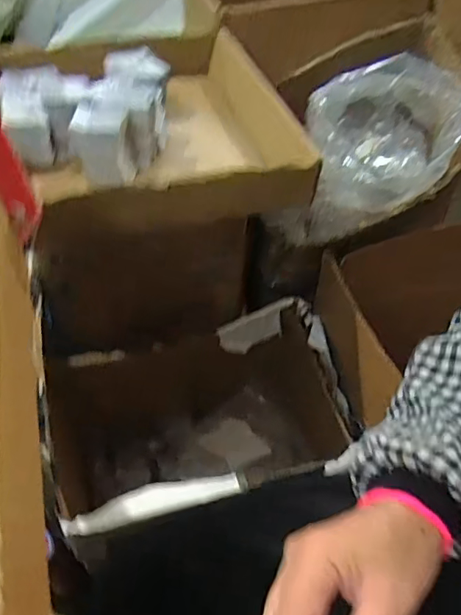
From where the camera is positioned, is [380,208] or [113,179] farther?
[380,208]

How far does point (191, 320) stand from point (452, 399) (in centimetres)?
60.2

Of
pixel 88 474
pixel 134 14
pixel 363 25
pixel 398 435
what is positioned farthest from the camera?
pixel 134 14

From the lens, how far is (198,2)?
3.171 feet

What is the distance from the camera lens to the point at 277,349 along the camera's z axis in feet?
2.731

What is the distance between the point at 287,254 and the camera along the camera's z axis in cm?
80.0

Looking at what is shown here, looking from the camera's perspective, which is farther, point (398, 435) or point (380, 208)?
point (380, 208)

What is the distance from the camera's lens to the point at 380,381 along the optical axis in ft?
2.349

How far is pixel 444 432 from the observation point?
11.30 inches

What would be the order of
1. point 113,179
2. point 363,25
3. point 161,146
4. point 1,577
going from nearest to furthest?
point 1,577 < point 113,179 < point 161,146 < point 363,25

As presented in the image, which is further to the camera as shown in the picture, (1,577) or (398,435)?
(398,435)

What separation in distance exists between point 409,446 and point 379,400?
0.456m

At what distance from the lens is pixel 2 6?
120.3 cm

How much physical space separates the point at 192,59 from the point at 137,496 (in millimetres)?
661

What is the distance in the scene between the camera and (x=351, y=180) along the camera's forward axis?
0.793 m

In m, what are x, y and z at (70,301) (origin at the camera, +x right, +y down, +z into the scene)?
(-0.230, -0.004, 0.756)

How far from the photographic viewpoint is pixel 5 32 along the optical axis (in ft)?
4.024

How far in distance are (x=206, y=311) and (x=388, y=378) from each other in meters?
0.320

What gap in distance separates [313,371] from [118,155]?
0.413 m

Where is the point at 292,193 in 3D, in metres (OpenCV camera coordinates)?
(0.069, -0.122, 0.647)

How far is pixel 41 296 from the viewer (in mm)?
738

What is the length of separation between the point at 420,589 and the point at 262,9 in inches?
34.39

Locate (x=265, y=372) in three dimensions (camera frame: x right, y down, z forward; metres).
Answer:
(0.054, 0.108, 0.826)
